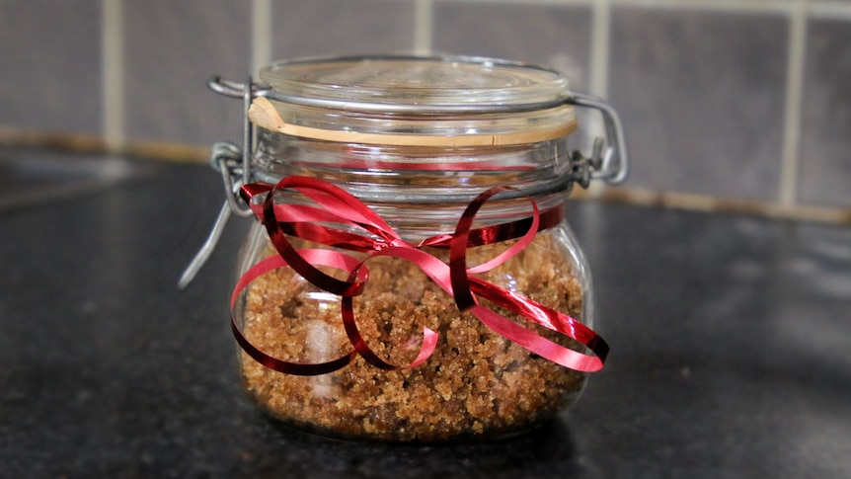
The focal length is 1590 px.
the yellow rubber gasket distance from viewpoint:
461 millimeters
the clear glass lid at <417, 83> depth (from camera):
471 millimeters
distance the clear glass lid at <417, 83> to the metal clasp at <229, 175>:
66 millimeters
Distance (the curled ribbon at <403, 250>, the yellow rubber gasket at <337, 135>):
40 millimeters
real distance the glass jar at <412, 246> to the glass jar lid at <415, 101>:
42 millimeters
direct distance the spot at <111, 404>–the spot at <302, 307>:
91 millimeters
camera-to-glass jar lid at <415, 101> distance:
460 millimeters
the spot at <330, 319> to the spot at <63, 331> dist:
175 millimeters
